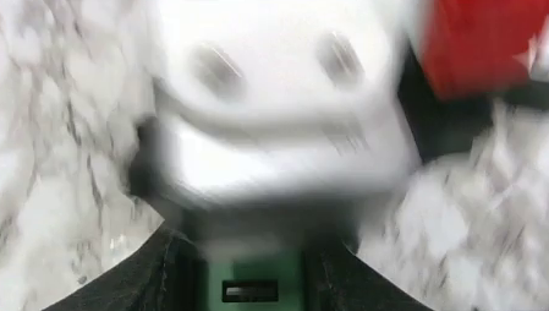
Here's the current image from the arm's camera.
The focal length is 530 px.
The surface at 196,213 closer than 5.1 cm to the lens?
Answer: No.
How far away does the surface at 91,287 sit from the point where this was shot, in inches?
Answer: 3.6 in.
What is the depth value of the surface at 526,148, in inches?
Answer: 12.0 in.
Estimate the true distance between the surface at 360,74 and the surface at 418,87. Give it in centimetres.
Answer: 1.0 cm.
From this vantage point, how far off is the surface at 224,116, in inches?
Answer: 3.3 in.
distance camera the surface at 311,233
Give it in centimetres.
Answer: 9.9 cm.
